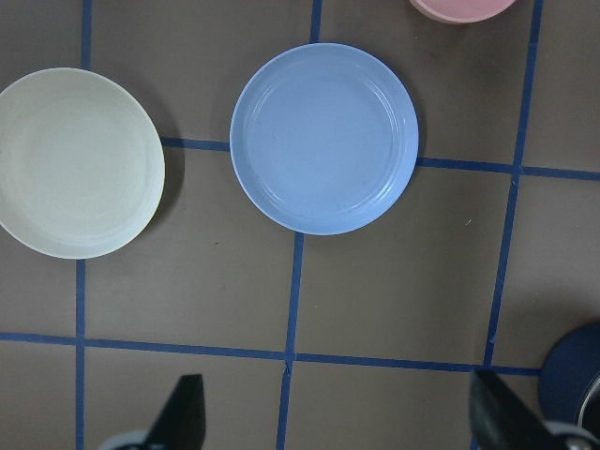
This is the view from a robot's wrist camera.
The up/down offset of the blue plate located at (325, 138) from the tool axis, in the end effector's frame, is 117 millimeters up.
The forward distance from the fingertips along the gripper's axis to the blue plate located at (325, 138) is 337 millimeters.
